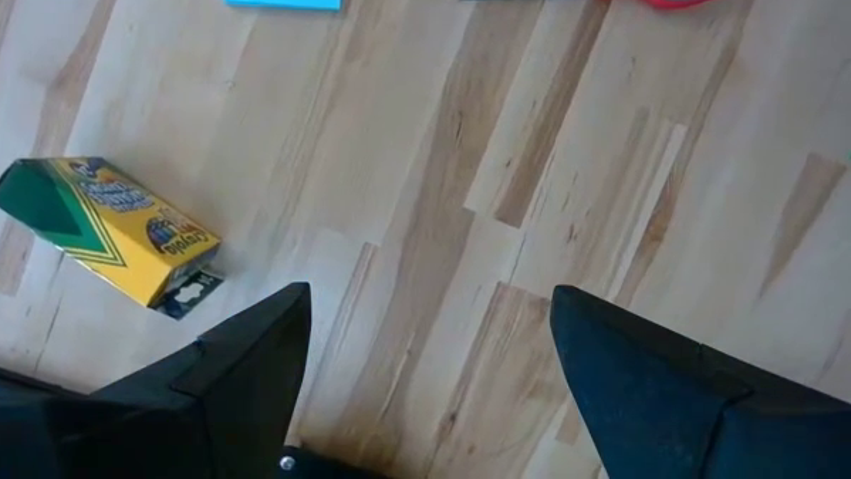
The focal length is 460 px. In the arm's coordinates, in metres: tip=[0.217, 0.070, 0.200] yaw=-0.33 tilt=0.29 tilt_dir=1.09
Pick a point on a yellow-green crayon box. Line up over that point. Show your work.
Yellow-green crayon box: pixel (81, 203)
Where the gripper would land: (401, 234)
Error right in the picture ≈ -0.175 m
Error up in the picture ≈ 0.024 m
Picture right, in the arm's axes = (cos(yaw), sin(yaw)) = (cos(-0.33), sin(-0.33)) = (0.946, -0.324)
Picture up, in the arm's axes = (-sin(yaw), cos(yaw)) = (0.324, 0.946)
Move = error right * picture right + error up * picture up = -0.175 * (0.946, -0.324) + 0.024 * (0.324, 0.946) = (-0.158, 0.079) m
Goal = tip + move = (0.217, 0.070) + (-0.158, 0.079) = (0.059, 0.149) m
Length of the move = sqrt((-0.158)^2 + 0.079^2) = 0.177 m
Lined up before the move (within 0.02 m)? 0.177 >= 0.02, so no
